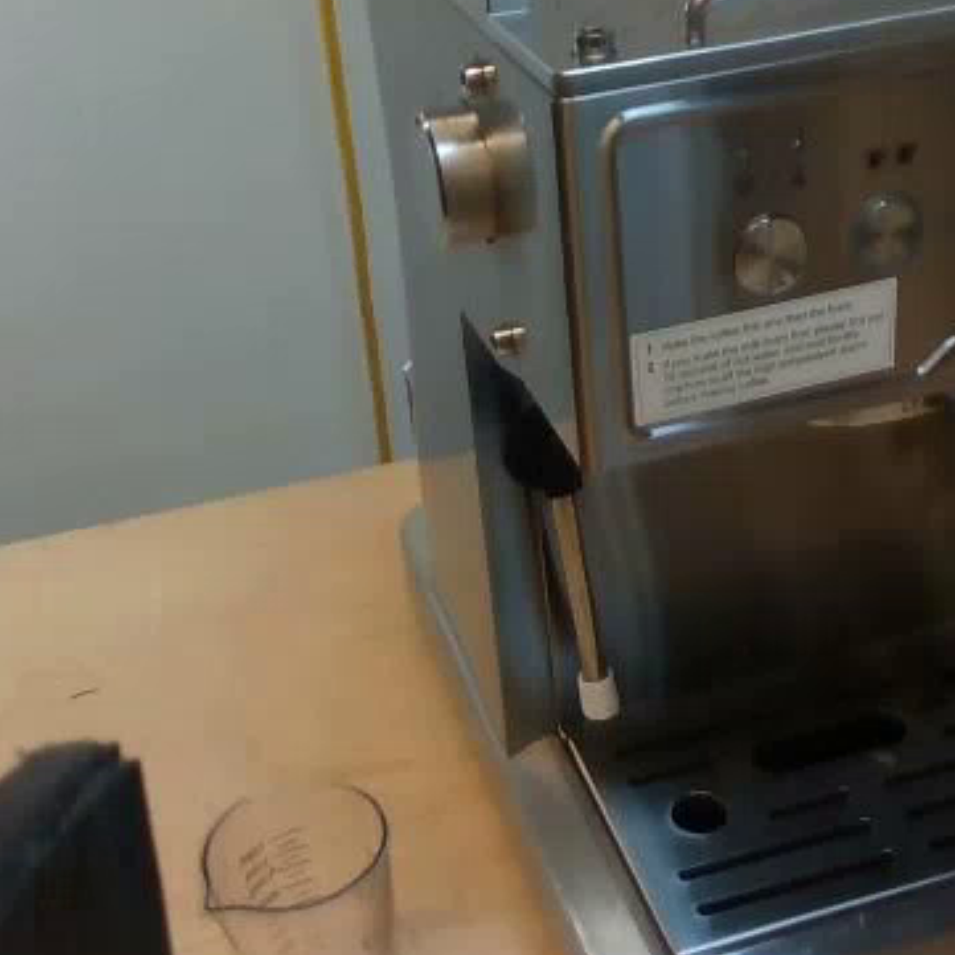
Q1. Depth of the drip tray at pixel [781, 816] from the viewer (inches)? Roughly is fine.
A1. 21 inches

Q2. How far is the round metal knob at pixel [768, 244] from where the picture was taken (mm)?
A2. 371 millimetres

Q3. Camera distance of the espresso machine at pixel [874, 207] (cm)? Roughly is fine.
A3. 38 centimetres

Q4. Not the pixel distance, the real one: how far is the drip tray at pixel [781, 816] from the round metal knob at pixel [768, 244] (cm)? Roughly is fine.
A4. 23 centimetres

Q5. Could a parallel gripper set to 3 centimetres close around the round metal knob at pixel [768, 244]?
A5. yes

